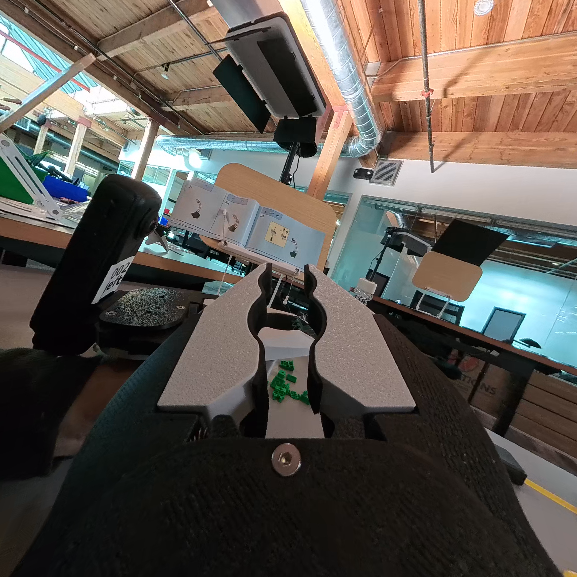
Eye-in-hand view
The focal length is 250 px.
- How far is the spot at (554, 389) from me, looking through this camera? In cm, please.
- 278.7 centimeters
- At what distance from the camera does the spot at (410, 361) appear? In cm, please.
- 7.6 centimeters
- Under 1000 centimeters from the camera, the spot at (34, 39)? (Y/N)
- Y
